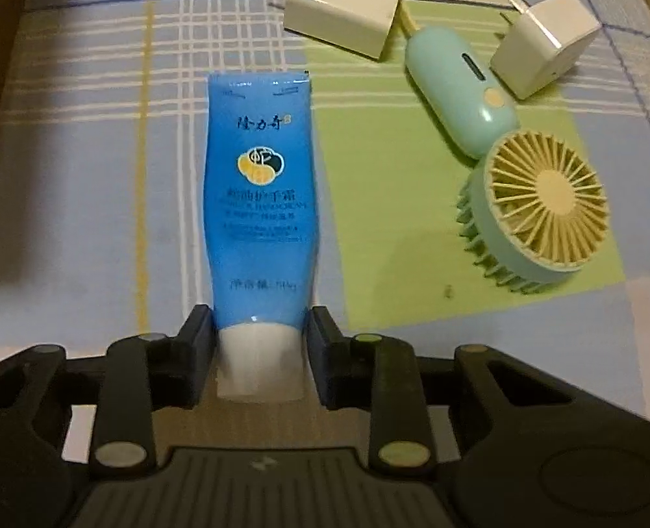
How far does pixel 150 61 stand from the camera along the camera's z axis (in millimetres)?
198

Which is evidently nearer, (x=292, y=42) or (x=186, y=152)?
(x=186, y=152)

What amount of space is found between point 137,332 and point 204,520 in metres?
0.128

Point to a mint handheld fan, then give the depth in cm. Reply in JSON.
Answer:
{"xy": [535, 201], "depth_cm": 17.8}

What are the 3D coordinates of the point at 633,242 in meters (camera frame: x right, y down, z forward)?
(0.171, -0.005, 0.228)

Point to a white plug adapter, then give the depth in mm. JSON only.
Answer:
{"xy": [544, 43], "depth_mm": 196}

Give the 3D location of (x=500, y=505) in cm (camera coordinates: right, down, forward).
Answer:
(2.3, 3.1, 5.4)

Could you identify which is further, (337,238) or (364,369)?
(337,238)

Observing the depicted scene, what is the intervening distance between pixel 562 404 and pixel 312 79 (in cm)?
18.4

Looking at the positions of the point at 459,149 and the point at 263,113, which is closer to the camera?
the point at 263,113

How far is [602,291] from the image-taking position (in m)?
0.214

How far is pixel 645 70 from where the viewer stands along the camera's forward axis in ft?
0.909

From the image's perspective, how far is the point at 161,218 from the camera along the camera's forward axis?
18.1cm

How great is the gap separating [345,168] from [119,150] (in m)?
0.096

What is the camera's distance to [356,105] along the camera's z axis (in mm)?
214

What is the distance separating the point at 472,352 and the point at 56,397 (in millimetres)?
83

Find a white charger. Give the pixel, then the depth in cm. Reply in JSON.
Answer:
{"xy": [340, 6], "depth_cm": 20.0}

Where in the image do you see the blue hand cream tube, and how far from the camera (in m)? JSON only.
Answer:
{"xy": [259, 182], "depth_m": 0.170}

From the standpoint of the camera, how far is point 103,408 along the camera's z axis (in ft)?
0.234

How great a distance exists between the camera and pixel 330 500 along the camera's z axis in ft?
0.187

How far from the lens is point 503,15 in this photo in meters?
0.255
